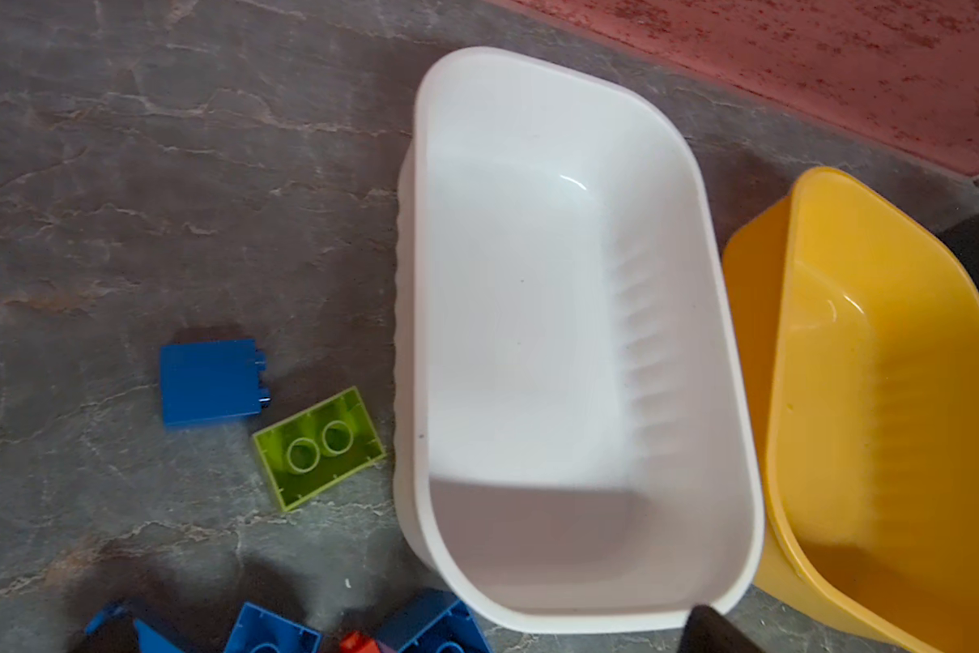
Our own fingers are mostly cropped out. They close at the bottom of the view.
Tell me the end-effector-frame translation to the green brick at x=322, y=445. You'd move 3.5 centimeters left, 5.7 centimeters down and 12.5 centimeters forward.
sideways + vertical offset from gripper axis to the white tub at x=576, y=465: In the gripper's own frame, pointing the fingers straight at the white tub at x=576, y=465 calls for a shift of 9.0 centimeters right and 10.2 centimeters down.
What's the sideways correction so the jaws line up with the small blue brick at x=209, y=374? Just about 8.2 centimeters left.
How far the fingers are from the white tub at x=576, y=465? Something like 21.4 centimeters.
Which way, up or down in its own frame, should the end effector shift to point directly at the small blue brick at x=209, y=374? Shift down.
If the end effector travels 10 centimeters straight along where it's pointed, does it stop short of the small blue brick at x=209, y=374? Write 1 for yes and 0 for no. 1
